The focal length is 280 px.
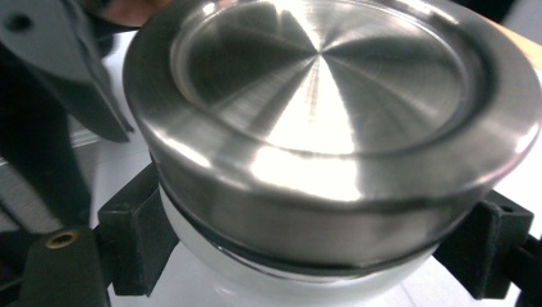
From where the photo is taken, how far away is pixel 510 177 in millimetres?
239

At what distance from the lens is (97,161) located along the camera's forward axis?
260mm

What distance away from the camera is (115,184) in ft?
0.795

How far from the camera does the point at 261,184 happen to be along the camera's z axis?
41 mm

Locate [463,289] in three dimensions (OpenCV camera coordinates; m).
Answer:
(0.127, 0.090, 0.181)

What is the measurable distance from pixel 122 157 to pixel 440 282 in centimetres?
27.9

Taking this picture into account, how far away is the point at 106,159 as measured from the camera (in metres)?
0.262

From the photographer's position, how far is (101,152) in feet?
0.877

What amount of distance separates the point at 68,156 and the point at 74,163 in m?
0.012

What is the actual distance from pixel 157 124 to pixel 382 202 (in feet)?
0.127

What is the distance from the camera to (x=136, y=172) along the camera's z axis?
0.822 feet

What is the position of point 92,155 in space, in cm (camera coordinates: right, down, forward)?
(-17.1, 0.2, 26.5)

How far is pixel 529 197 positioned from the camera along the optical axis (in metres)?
0.225

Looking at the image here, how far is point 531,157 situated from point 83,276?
1.112 feet

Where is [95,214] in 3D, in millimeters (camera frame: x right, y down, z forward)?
(-145, 51, 228)

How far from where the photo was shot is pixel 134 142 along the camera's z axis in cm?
27.4
